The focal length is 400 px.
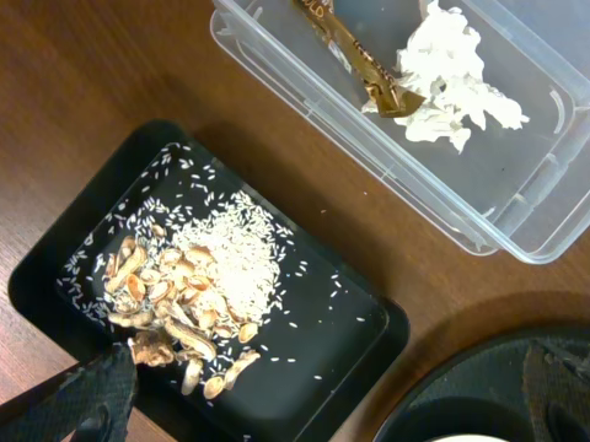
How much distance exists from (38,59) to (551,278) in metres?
0.494

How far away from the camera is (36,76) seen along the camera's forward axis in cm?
37.0

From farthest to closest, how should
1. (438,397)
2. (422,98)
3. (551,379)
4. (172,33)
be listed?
(172,33), (438,397), (422,98), (551,379)

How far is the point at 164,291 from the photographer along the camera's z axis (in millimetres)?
349

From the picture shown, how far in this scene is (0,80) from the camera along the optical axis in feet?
1.220

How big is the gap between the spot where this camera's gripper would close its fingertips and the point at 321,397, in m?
0.276

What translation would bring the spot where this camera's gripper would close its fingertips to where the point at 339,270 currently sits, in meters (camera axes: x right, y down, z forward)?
(0.031, 0.009, 0.249)

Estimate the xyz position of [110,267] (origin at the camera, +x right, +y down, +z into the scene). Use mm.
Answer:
(-156, 39, 355)

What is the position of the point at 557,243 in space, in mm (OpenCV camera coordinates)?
(167, 14, 238)

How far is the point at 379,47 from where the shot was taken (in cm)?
34.7

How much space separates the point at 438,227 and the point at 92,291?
0.303 m

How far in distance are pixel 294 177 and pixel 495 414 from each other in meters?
0.274

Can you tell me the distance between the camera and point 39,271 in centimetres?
34.2

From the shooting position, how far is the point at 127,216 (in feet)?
1.170

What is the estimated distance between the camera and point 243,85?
1.175 feet

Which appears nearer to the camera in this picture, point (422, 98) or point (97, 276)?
point (422, 98)

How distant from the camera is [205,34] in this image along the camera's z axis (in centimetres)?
36.2

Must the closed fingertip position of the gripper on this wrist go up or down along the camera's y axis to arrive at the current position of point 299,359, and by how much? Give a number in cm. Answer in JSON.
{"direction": "down", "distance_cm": 8.5}

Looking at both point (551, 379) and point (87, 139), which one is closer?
point (551, 379)

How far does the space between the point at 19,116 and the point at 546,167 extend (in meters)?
0.466

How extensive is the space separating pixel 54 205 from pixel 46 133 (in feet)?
0.210

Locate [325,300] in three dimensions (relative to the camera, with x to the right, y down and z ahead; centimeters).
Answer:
(2.7, 6.9, 34.5)

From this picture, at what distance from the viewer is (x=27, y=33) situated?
0.372 m

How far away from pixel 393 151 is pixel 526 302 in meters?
0.205

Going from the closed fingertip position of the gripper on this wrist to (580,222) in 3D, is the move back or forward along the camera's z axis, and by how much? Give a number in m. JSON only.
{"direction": "forward", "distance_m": 0.139}

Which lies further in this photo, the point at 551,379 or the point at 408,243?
the point at 408,243

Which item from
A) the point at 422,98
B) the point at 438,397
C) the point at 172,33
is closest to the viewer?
the point at 422,98
